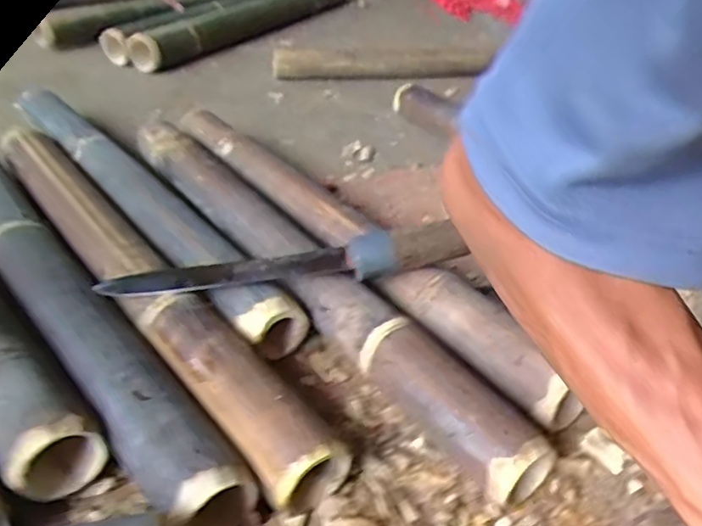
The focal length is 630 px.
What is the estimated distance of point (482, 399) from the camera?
1.471ft

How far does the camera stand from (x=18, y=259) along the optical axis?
0.614m

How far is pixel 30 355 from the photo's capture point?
0.484 meters

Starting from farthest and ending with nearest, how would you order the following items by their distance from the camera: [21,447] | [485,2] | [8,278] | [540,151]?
[485,2] > [8,278] > [21,447] > [540,151]

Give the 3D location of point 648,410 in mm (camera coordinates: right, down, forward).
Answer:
(110, 55, 225)

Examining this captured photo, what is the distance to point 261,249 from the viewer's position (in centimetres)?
62.8

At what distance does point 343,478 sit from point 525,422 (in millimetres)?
135

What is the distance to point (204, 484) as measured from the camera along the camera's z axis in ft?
1.279

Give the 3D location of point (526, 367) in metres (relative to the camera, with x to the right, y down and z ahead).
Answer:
(0.136, 0.081, 0.476)

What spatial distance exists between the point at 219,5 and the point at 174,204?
962 millimetres

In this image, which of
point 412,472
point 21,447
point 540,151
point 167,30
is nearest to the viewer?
point 540,151

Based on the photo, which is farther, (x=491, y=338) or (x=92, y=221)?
(x=92, y=221)

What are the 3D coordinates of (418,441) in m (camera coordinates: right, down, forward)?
(0.053, 0.139, 0.482)

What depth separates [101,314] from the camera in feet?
1.727

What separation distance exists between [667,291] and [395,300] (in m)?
0.336

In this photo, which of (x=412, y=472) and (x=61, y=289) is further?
(x=61, y=289)

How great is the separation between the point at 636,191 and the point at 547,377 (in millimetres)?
266

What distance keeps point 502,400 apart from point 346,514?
13.5 cm

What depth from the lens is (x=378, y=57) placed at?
3.784ft

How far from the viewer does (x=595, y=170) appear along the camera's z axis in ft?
0.732

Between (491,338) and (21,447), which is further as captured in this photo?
(491,338)

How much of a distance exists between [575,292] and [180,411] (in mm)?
298

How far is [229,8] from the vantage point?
1480 millimetres
